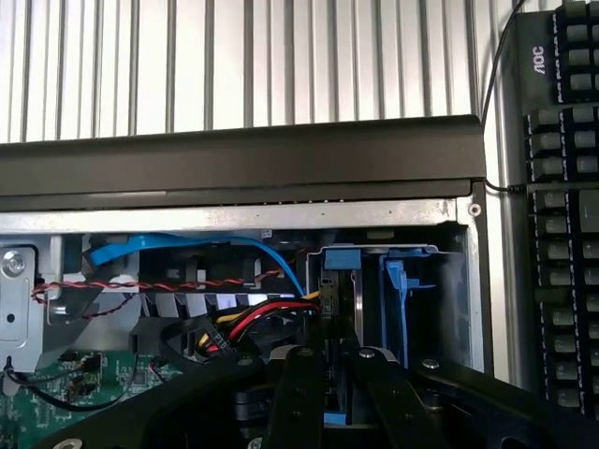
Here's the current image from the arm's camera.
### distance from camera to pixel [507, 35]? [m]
Around 0.319 m

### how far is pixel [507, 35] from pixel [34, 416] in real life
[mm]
Around 549 mm

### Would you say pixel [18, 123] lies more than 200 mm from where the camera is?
Yep

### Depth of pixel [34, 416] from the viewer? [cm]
Around 33.7 cm

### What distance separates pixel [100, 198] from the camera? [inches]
Around 6.8 in

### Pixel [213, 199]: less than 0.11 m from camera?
Nope

